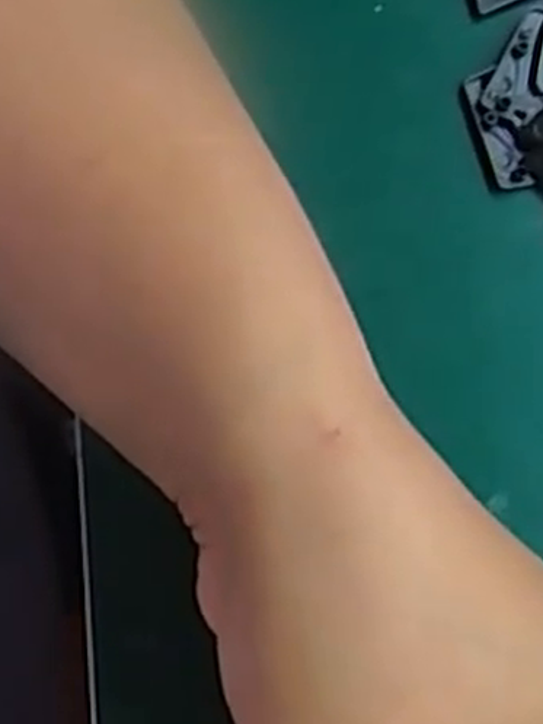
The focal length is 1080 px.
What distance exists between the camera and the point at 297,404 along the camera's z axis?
0.617 feet

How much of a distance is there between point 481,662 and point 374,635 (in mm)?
17

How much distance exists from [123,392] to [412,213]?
100 millimetres

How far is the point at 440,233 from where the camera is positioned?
278 mm

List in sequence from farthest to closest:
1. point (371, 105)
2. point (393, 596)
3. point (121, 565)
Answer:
point (371, 105)
point (121, 565)
point (393, 596)

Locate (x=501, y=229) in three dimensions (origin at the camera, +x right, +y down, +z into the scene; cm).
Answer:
(5.8, -3.4, 27.8)

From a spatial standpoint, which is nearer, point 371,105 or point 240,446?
point 240,446

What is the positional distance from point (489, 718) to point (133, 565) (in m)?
0.10

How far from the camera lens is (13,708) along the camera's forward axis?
0.35m

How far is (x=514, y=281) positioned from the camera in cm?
27.6

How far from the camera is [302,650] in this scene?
182mm

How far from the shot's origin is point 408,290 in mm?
275

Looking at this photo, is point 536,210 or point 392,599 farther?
point 536,210

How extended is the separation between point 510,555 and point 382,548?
0.093 feet

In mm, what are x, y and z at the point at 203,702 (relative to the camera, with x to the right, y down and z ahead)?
(-16, 76, 250)

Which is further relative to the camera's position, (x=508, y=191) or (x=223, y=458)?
(x=508, y=191)

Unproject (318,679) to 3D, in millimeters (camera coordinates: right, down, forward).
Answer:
(7, 51, 180)

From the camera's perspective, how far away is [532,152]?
276mm

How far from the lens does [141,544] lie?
256mm

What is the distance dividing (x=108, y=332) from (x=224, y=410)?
33mm

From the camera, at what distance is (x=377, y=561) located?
0.18 m

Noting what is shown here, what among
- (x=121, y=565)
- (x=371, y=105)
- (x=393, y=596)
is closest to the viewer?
(x=393, y=596)
